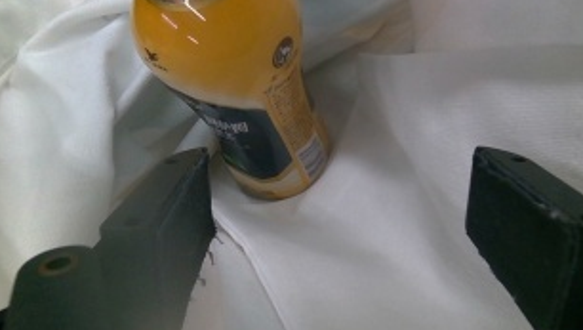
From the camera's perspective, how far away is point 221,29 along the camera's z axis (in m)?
0.13

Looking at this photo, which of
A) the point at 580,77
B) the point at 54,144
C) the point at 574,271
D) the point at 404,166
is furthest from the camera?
the point at 404,166

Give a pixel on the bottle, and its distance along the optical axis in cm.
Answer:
(227, 54), 13.2 cm

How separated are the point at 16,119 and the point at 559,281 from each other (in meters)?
0.22

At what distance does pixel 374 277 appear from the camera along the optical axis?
16.3cm

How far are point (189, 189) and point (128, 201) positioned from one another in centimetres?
1.2

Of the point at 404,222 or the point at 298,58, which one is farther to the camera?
the point at 404,222

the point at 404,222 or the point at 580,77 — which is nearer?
the point at 580,77

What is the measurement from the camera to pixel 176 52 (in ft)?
0.43

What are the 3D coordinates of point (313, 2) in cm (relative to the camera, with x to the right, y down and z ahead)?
(1.2, -8.6, 21.6)

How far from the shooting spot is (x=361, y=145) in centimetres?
22.7

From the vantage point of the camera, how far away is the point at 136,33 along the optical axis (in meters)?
0.14

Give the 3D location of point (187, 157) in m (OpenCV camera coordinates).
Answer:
(-0.024, -0.002, 0.096)

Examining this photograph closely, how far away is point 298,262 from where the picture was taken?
16.3cm

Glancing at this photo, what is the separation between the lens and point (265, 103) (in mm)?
159

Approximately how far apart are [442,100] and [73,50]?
17.0 centimetres

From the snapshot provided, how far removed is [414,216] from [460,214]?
0.04 m

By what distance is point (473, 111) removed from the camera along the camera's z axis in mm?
135
